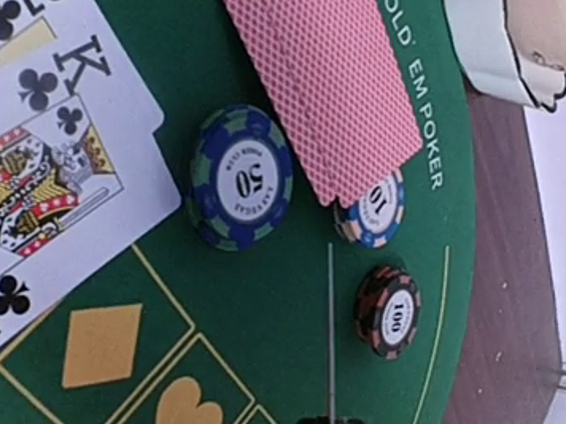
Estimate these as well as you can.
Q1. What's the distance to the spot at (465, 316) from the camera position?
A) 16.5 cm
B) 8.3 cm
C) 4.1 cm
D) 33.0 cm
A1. D)

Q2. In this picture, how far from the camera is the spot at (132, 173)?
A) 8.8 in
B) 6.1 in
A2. B)

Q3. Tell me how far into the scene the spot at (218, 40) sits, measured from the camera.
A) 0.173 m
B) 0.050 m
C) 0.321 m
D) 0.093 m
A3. A)

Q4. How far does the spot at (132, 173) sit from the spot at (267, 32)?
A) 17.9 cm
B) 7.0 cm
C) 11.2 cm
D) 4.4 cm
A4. B)

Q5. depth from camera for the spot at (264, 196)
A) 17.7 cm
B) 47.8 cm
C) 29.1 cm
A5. A)

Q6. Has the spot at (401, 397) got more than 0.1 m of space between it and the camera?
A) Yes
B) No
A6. A)

